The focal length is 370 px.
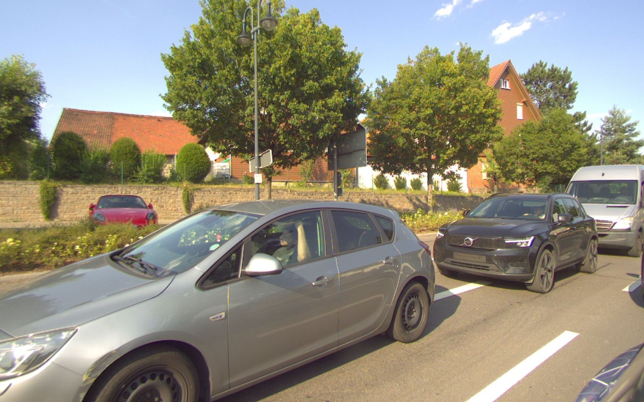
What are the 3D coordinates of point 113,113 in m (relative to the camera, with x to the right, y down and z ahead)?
(-23.11, -9.29, 39.96)

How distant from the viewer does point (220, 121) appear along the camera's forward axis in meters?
12.2

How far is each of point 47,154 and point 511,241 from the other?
22.2 m

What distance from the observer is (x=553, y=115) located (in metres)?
23.7

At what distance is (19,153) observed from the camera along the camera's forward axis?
21424 mm

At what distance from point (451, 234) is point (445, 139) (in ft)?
45.4

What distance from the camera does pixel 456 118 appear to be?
17.9 meters

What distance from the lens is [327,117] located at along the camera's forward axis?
39.1 feet

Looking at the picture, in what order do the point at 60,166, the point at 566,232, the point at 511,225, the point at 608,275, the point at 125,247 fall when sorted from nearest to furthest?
the point at 125,247, the point at 511,225, the point at 566,232, the point at 608,275, the point at 60,166

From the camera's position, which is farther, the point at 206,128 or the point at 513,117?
the point at 513,117

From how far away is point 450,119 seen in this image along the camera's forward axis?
1798 centimetres

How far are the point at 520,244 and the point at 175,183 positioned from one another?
20.2m

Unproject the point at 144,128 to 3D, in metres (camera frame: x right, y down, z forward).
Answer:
(-19.32, -7.60, 39.45)

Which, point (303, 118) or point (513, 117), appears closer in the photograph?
point (303, 118)

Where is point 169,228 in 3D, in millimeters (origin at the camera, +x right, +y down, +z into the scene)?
(-1473, 251, 3514)

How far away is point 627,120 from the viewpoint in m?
42.4

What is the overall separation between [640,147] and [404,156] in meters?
38.0

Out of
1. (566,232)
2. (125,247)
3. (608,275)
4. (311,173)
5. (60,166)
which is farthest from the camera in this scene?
(311,173)

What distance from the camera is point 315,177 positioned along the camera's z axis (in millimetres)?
28450

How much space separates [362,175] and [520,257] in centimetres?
2459

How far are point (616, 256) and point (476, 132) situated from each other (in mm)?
8580

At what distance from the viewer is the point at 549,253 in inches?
243
